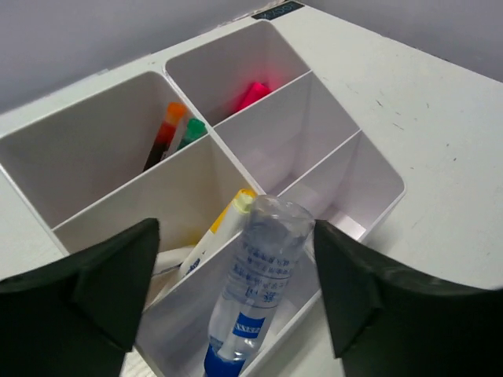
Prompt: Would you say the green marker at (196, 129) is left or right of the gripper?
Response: left

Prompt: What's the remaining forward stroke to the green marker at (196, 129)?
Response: 0.056 m

